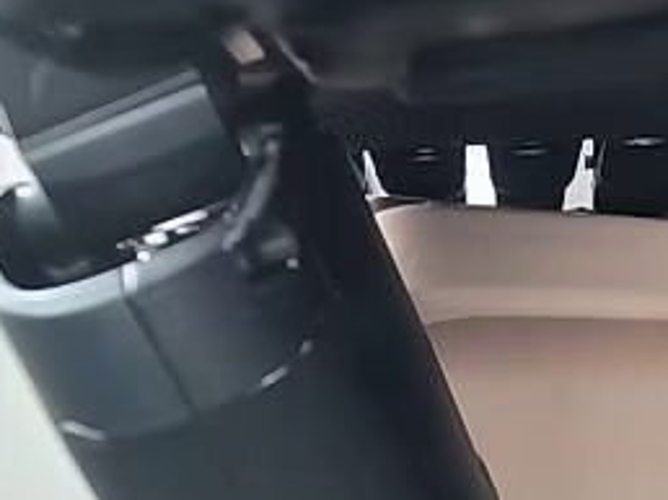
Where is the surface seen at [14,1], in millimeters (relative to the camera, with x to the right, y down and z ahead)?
(-21, -16, 58)

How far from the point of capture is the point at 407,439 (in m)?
0.067

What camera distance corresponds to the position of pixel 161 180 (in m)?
0.063

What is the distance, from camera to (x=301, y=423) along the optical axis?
62mm

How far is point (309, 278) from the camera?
6.2 centimetres

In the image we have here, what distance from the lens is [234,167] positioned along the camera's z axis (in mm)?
61

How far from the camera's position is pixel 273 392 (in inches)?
2.39

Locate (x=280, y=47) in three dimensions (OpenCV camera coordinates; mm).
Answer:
(-4, -14, 60)

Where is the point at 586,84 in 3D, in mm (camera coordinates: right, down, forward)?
(19, -12, 59)

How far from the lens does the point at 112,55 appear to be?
2.41 inches

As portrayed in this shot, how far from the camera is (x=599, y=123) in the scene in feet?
0.231

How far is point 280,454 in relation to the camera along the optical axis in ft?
0.203
